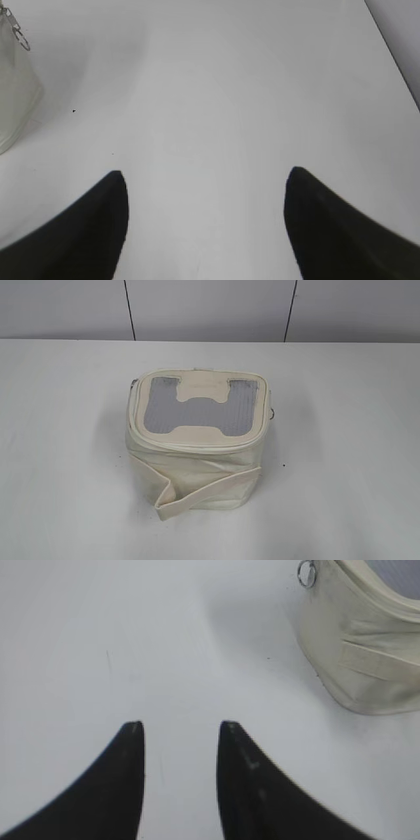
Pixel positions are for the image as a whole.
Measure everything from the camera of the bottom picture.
> Distance between end-effector fingertips and the bag located at <363, 640>?
279 millimetres
